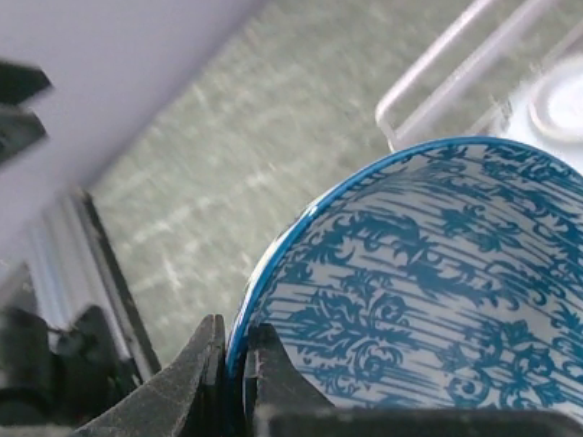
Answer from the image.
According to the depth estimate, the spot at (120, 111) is 66.7 cm from the camera.
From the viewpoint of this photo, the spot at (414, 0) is 52.1 cm away.
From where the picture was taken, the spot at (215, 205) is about 54.9 cm away.
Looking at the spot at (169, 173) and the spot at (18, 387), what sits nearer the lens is the spot at (18, 387).
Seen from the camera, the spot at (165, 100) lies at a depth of 66.7 cm.
